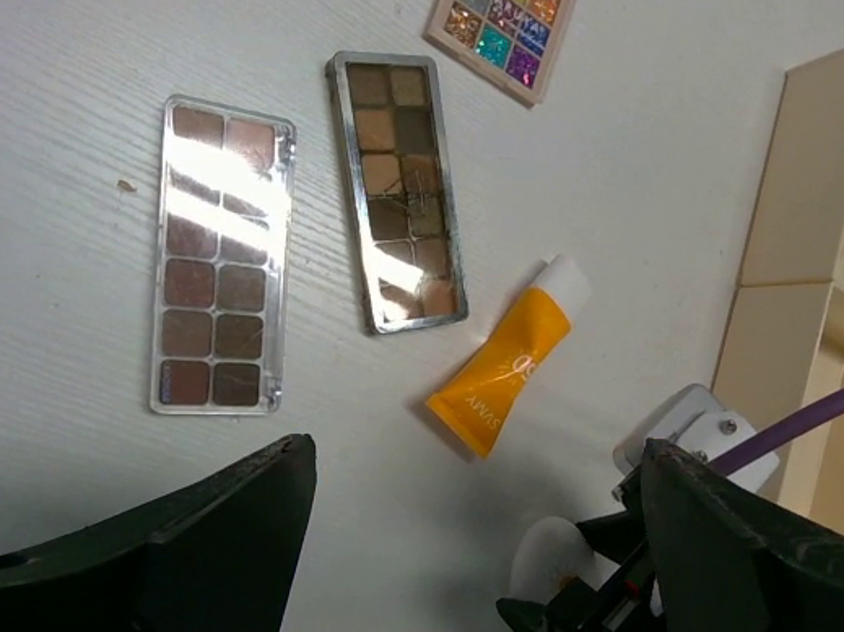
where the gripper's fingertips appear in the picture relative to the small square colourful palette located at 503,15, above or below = below
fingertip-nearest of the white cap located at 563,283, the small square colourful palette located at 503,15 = white cap
